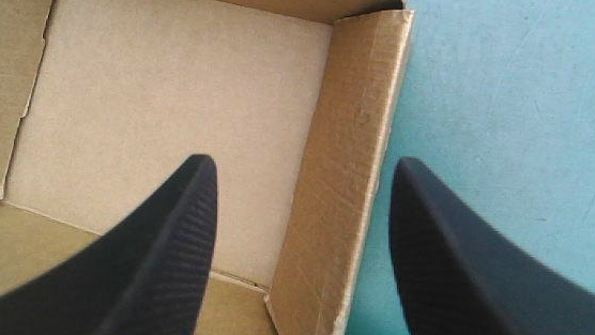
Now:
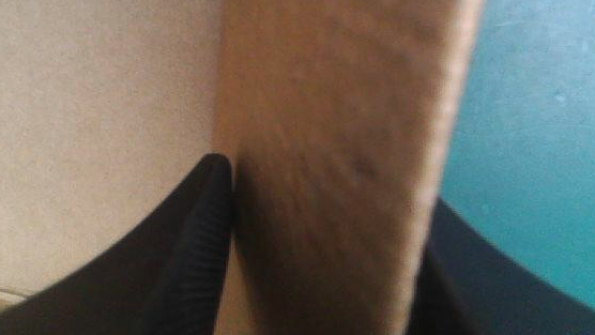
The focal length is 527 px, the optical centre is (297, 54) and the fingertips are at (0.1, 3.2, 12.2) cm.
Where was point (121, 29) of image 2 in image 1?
[269, 105]
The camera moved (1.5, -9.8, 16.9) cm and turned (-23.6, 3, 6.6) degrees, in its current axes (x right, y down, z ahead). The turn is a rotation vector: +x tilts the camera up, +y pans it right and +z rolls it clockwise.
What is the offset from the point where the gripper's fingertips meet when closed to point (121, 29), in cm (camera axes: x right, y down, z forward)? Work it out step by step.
Match in image 1: (269, 105)
Lens distortion: small
Corrected for the turn = (269, 105) rotated by (23.6, -3, -6.6) degrees = (232, -113)
Parallax in y = -113 - 29 = -142 px
Pixels from centre = -113 - 54 = -167 px
Depth = (focal length * move down - pixels from centre * move ahead) / parallax = (527 * (-9.8) - (-167) * 16.9) / (-142) = (-5164.6 - (-2822.3)) / (-142) = -2342.3 / (-142) = 16.5 cm
Right of the camera = (x - centre x) * depth / focal length = (121 - 297) * 16.5 / 527 = -5.5 cm
Down from the camera = (y - centre y) * depth / focal length = (29 - 54) * 16.5 / 527 = -0.8 cm
Offset = (right, down, depth) - fingertips = (-5.5, -0.8, 16.5) - (0.1, 3.2, 12.2) = (-5.6, -4.0, 4.3) cm
Is that point where the fingertips would close? no
